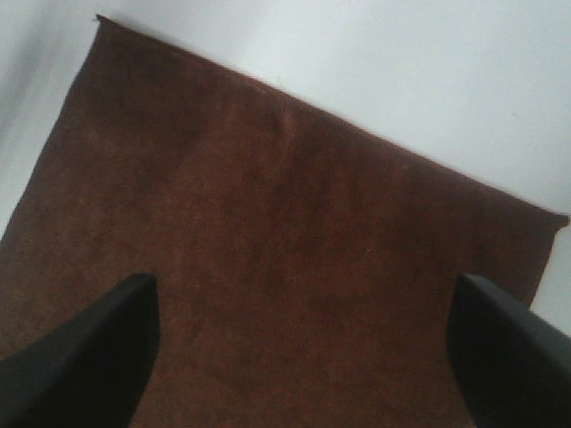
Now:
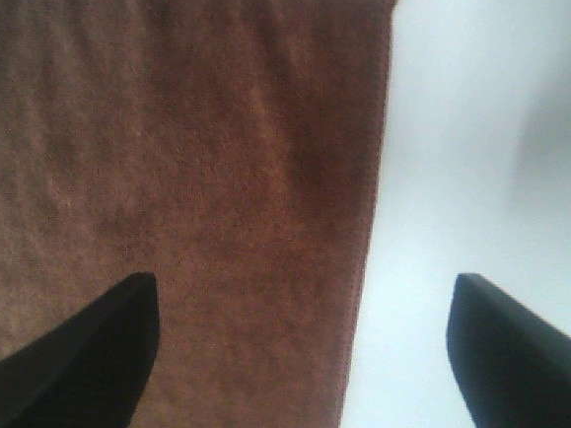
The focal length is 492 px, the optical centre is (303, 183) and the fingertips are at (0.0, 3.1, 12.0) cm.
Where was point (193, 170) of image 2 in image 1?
[396, 284]
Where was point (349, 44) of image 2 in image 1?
[526, 242]
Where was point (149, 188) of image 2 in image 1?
[359, 287]
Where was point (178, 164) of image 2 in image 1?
[387, 277]
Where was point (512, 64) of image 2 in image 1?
out of view
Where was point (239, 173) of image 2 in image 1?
[428, 296]
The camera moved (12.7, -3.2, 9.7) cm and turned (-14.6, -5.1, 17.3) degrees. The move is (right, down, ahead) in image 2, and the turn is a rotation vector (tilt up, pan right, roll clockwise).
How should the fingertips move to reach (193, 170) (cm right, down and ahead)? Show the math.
Same point in image 1: (396, 284)
Lens distortion: small
Without the rotation = (396, 284) rotated by (14.6, 5.1, -17.3) degrees = (448, 121)
Parallax in x = 448 − 193 = 255 px
Pixels from centre = 448 − 303 = 145 px
Depth = (focal length × move right − pixels from centre × move ahead) / parallax = (492 × 12.7 − 145 × 9.7) / 255 = (6248.4 − 1406.5) / 255 = 4841.9 / 255 = 19.0 cm
Right of the camera = (x − centre x) × depth / focal length = (193 − 303) × 19.0 / 492 = -4.2 cm
Down from the camera = (y − centre y) × depth / focal length = (170 − 183) × 19.0 / 492 = -0.5 cm
Offset = (right, down, depth) − fingertips = (-4.2, -0.5, 19.0) − (0.0, 3.1, 12.0) = (-4.2, -3.6, 7.0) cm
Between the fingers? no
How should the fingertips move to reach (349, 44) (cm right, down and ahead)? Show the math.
Same point in image 1: (526, 242)
Lens distortion: small
Without the rotation = (526, 242) rotated by (14.6, 5.1, -17.3) degrees = (574, 37)
Parallax in x = 574 − 349 = 225 px
Pixels from centre = 574 − 303 = 271 px
Depth = (focal length × move right − pixels from centre × move ahead) / parallax = (492 × 12.7 − 271 × 9.7) / 225 = (6248.4 − 2628.7) / 225 = 3619.7 / 225 = 16.1 cm
Right of the camera = (x − centre x) × depth / focal length = (349 − 303) × 16.1 / 492 = 1.5 cm
Down from the camera = (y − centre y) × depth / focal length = (44 − 183) × 16.1 / 492 = -4.5 cm
Offset = (right, down, depth) − fingertips = (1.5, -4.5, 16.1) − (0.0, 3.1, 12.0) = (1.5, -7.6, 4.1) cm
Between the fingers? no
